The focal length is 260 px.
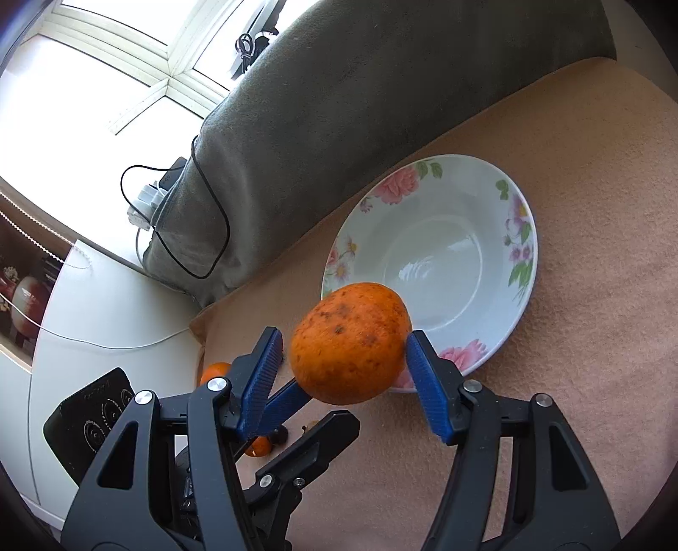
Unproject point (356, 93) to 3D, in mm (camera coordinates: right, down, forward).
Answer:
(13, -149, 187)

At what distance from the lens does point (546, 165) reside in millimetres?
141

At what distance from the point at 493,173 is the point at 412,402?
0.167 meters

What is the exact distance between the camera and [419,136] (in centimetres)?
22.7

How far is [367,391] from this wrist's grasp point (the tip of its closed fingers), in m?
0.029

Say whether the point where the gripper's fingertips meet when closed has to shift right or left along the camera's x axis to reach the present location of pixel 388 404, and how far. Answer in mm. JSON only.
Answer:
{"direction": "right", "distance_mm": 34}

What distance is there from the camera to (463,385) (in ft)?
0.247

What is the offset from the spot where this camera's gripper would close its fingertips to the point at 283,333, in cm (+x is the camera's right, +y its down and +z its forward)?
(-7.1, 4.4, 17.9)

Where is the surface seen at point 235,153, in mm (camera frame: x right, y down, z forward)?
(-106, -115, 229)

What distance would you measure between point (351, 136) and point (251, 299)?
300mm

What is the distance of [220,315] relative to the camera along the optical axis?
48.5cm

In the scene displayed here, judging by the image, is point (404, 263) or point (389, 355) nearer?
point (389, 355)

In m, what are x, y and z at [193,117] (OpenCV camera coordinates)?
(-0.583, -0.593, 0.784)

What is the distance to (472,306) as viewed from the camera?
5.88 inches

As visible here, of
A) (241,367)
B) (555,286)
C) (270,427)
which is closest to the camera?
(241,367)

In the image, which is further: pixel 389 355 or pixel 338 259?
pixel 338 259

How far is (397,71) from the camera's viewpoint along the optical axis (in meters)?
0.170

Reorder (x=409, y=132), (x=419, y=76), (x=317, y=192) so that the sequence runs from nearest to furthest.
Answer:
(x=419, y=76) < (x=409, y=132) < (x=317, y=192)

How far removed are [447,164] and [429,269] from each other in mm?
86

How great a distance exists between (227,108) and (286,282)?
23.1 cm

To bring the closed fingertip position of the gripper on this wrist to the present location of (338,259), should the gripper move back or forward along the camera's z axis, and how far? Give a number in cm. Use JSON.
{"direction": "forward", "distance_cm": 11.5}

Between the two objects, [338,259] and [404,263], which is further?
[338,259]

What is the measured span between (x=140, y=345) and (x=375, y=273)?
0.494m

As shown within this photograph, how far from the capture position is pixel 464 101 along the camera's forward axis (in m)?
0.189

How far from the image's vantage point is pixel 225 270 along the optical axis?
42.2cm

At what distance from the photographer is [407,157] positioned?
24.9cm

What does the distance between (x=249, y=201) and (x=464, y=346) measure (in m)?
0.252
